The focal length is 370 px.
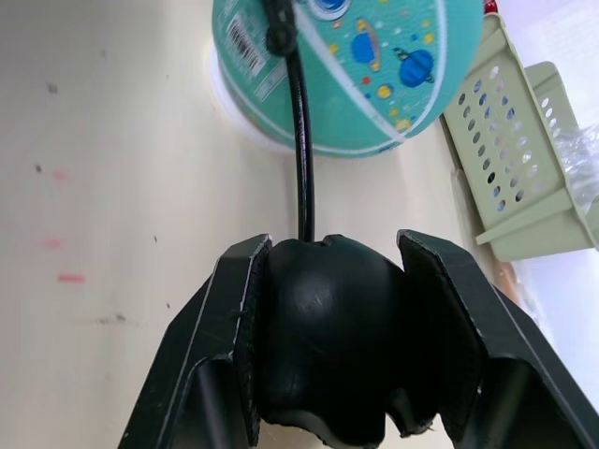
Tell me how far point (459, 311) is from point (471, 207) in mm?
468

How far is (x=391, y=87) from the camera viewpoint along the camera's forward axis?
8.19 inches

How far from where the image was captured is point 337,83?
0.204 meters

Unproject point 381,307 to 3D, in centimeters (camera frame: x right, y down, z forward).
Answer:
(1.7, 1.8, 7.5)

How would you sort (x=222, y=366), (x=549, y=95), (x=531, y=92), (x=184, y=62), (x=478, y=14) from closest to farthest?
1. (x=222, y=366)
2. (x=478, y=14)
3. (x=184, y=62)
4. (x=531, y=92)
5. (x=549, y=95)

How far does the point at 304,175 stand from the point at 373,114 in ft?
0.339

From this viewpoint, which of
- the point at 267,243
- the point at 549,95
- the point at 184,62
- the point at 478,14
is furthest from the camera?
the point at 549,95

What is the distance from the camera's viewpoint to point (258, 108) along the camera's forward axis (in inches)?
9.02

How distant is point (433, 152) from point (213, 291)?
1.520ft

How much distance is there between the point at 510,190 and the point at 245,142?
0.338m

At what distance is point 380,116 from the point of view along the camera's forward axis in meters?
0.221

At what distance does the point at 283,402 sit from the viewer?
66 mm

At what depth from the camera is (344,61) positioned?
197 millimetres

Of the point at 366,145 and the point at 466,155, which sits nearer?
the point at 366,145

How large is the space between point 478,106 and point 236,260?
0.472 meters

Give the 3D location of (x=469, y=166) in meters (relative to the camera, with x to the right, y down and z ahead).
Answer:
(0.220, -0.071, 0.470)

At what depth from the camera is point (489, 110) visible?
0.446 meters

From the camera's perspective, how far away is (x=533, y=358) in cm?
5.7

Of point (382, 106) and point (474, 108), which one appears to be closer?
point (382, 106)

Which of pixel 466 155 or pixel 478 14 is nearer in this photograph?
pixel 478 14

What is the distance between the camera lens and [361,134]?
0.230m

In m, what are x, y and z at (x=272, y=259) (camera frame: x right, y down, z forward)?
(-0.006, 0.009, 0.087)

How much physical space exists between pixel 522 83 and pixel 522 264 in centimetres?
24.0
